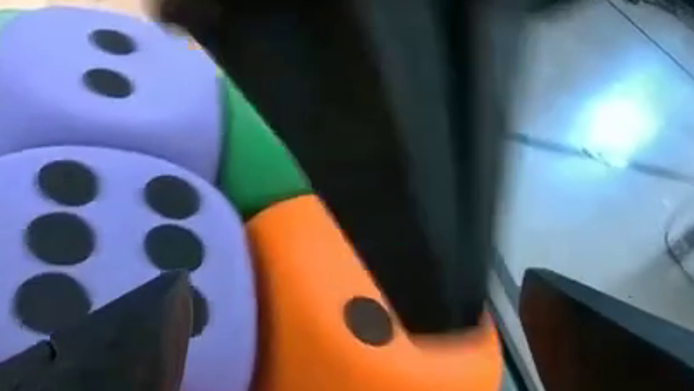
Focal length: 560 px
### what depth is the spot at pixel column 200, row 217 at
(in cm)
It's 15.5cm away.

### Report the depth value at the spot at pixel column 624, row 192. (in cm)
That's 250.1cm.

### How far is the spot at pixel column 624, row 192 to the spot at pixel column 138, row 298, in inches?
106.5in

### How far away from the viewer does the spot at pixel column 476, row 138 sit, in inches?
The depth is 3.8in.

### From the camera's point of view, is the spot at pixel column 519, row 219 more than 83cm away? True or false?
True.

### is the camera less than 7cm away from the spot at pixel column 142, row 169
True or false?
False.

